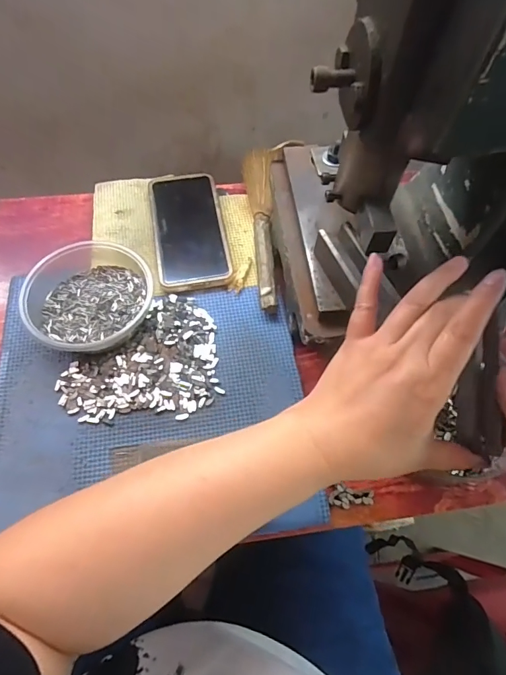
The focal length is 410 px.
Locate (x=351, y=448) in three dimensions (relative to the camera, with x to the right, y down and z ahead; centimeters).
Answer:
(6.0, 6.8, 24.8)

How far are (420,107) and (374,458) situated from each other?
0.197 m

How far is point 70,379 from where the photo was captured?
14.67 inches

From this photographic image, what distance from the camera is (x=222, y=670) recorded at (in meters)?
0.312

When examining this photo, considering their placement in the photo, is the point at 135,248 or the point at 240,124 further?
the point at 240,124

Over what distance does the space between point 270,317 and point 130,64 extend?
411mm

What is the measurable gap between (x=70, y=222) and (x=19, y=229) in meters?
0.054

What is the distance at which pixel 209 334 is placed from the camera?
398mm

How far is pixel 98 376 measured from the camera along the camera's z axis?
1.216ft

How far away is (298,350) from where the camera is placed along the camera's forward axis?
1.308 feet

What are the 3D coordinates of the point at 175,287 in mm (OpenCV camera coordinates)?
(-80, -51, 420)

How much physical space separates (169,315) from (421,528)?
1.045m

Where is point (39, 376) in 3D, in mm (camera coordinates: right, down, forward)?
(-196, 36, 377)

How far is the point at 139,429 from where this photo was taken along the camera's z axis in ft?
1.174

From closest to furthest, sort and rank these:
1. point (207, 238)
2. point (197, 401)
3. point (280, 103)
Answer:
1. point (197, 401)
2. point (207, 238)
3. point (280, 103)

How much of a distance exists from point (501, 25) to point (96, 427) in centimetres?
36.4

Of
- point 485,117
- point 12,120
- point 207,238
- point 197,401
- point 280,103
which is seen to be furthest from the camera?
point 12,120

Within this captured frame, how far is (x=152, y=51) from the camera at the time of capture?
20.51 inches

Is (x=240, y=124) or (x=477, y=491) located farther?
(x=240, y=124)

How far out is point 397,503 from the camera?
0.345 m

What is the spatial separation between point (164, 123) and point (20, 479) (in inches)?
20.82

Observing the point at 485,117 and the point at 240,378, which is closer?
the point at 485,117

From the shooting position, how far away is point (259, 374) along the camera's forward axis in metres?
0.387
